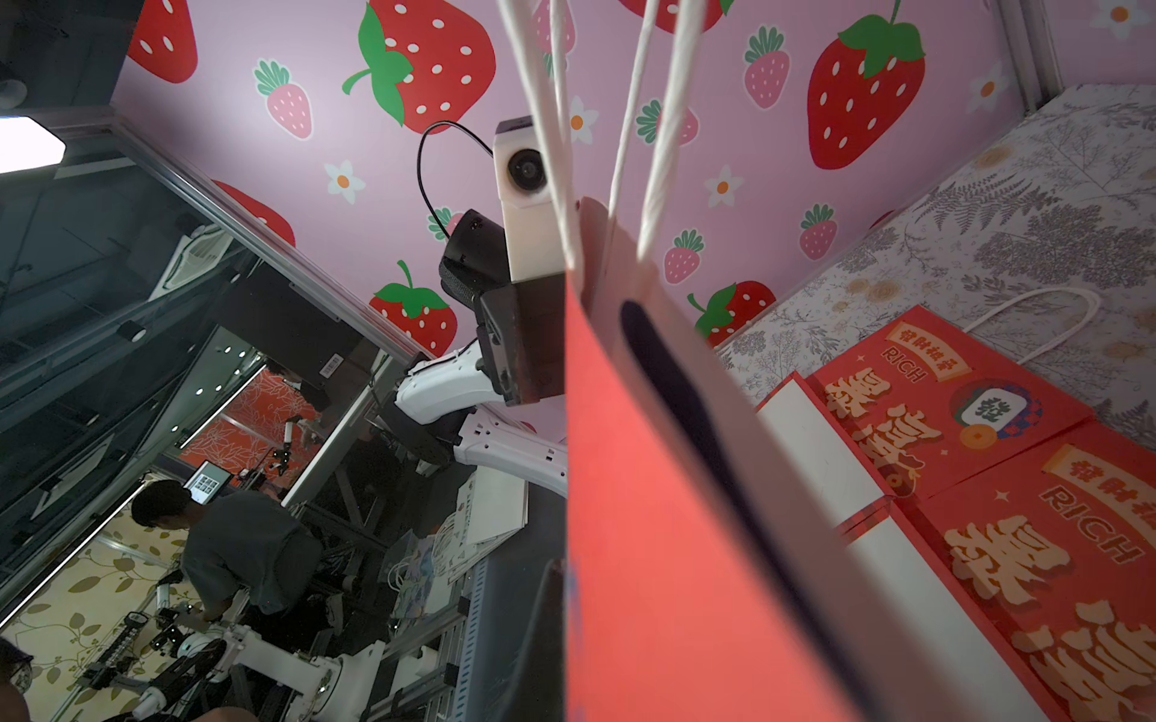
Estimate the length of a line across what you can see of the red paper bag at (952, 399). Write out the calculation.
Real size ≈ 20.1 cm
Edge pixels: (899, 317), (995, 464)
Apparent size = √((995 - 899)² + (464 - 317)²) = 176 px
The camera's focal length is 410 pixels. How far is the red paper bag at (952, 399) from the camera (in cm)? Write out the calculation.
Depth = focal length × real size / apparent size = 410 × 20.1 / 176 = 46.8 cm
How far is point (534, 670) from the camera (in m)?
0.065
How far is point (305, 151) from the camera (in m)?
0.634
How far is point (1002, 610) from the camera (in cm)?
32.5
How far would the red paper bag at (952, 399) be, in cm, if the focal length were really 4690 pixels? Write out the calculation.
Depth = focal length × real size / apparent size = 4690 × 20.1 / 176 = 535.6 cm
